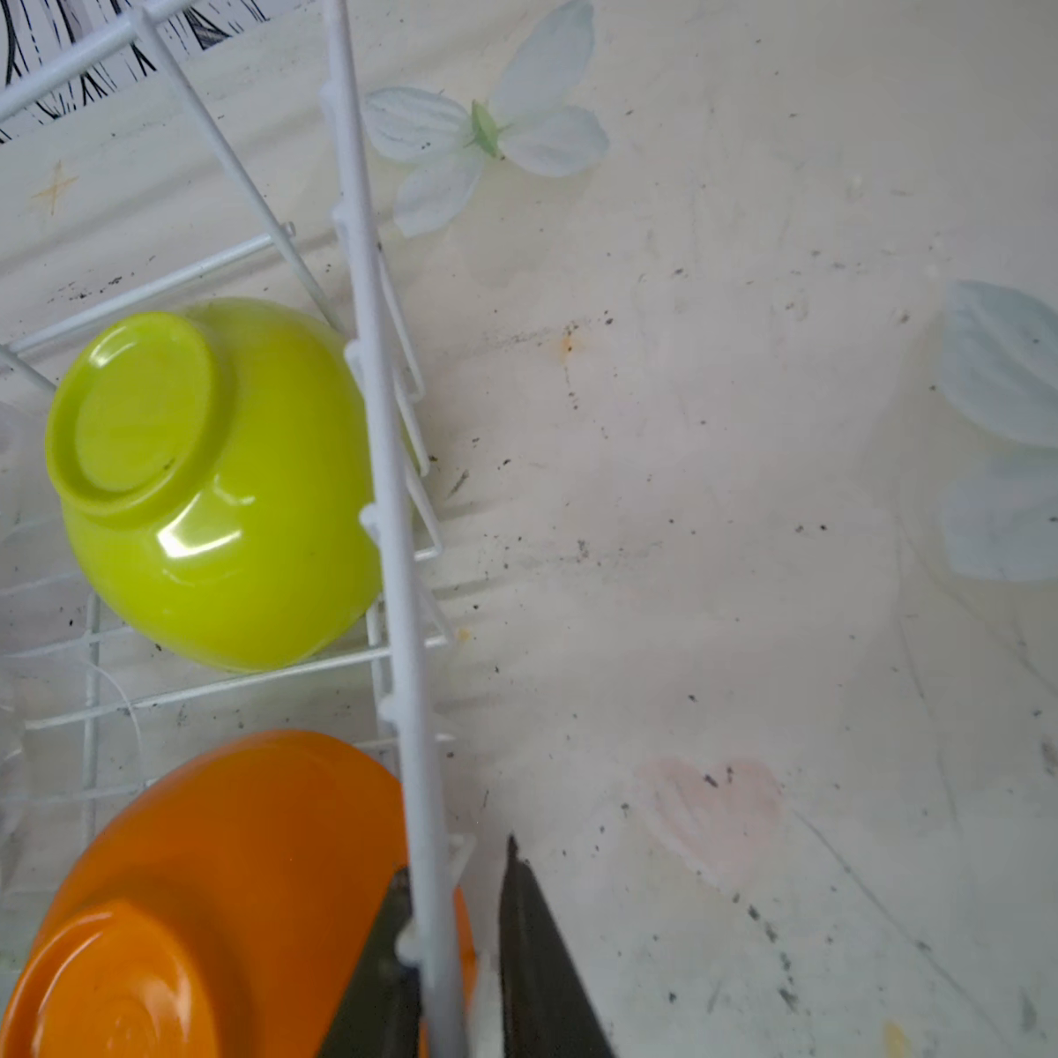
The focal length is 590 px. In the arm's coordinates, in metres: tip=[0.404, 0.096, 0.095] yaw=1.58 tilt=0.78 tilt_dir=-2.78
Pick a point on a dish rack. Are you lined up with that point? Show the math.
Dish rack: pixel (427, 953)
Going straight down, the gripper lands at: (552, 818)
Gap right in the picture: about 0.005 m (measured in the arm's xy plane; from this camera angle, the point appears left of the landing spot)
Gap up in the picture: about 0.000 m
Picture right, in the arm's axes = (cos(yaw), sin(yaw)) = (cos(1.58), sin(1.58)) = (-0.009, 1.000)
Picture up, in the arm's axes = (-sin(yaw), cos(yaw)) = (-1.000, -0.009)
Move = gap right * picture right + gap up * picture up = 0.005 * (-0.009, 1.000) + 0.000 * (-1.000, -0.009) = (0.000, 0.005) m
Target = tip + move = (0.404, 0.096) + (0.000, 0.005) = (0.404, 0.101) m
Distance to move = sqrt(0.000^2 + 0.005^2) = 0.005 m
Lined up (within 0.02 m)? 0.005 < 0.02, so yes
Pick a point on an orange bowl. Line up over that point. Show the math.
Orange bowl: pixel (197, 945)
Going straight down, the gripper lands at: (552, 818)
Gap right in the picture: about -0.047 m
Gap up in the picture: about -0.010 m
Picture right, in the arm's axes = (cos(yaw), sin(yaw)) = (cos(1.58), sin(1.58)) = (-0.009, 1.000)
Picture up, in the arm's axes = (-sin(yaw), cos(yaw)) = (-1.000, -0.009)
Move = gap right * picture right + gap up * picture up = -0.047 * (-0.009, 1.000) + (-0.010) * (-1.000, -0.009) = (0.010, -0.047) m
Target = tip + move = (0.404, 0.096) + (0.010, -0.047) = (0.414, 0.049) m
Distance to move = sqrt(0.010^2 + (-0.047)^2) = 0.048 m
Lined up to begin with (within 0.02 m)? 0.048 >= 0.02, so no
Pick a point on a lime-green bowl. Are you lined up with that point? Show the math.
Lime-green bowl: pixel (209, 460)
Going straight down, the gripper lands at: (552, 818)
Gap right in the picture: about -0.058 m
Gap up in the picture: about 0.080 m
Picture right, in the arm's axes = (cos(yaw), sin(yaw)) = (cos(1.58), sin(1.58)) = (-0.009, 1.000)
Picture up, in the arm's axes = (-sin(yaw), cos(yaw)) = (-1.000, -0.009)
Move = gap right * picture right + gap up * picture up = -0.058 * (-0.009, 1.000) + 0.080 * (-1.000, -0.009) = (-0.079, -0.059) m
Target = tip + move = (0.404, 0.096) + (-0.079, -0.059) = (0.325, 0.037) m
Distance to move = sqrt((-0.079)^2 + (-0.059)^2) = 0.099 m
Lined up (within 0.02 m)? 0.099 >= 0.02, so no
